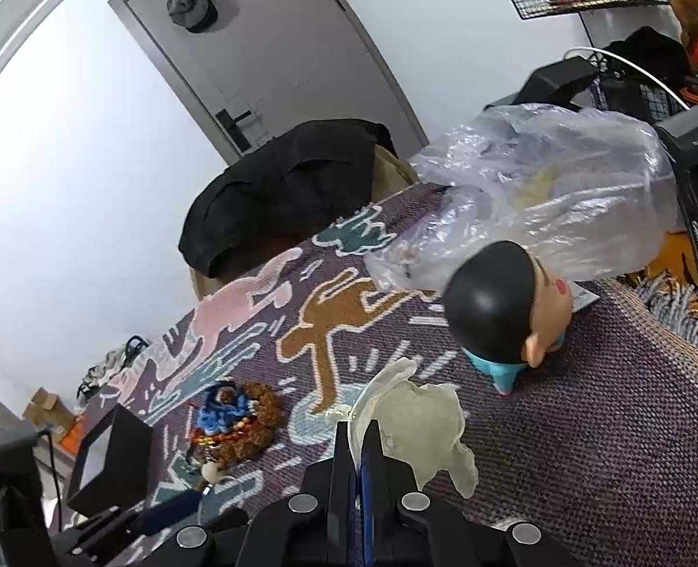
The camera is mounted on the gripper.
Depth check: which is nearer the camera, the white pouch near [422, 424] or the spot at [617, 287]? Answer in JSON. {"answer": "white pouch near [422, 424]"}
Depth check: which is nearer the camera, the spot at [326, 183] or the spot at [369, 266]? Answer in JSON. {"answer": "spot at [369, 266]"}
Depth check: which is nearer the camera, the spot at [165, 439] or the spot at [593, 234]? Answer in JSON. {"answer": "spot at [593, 234]"}
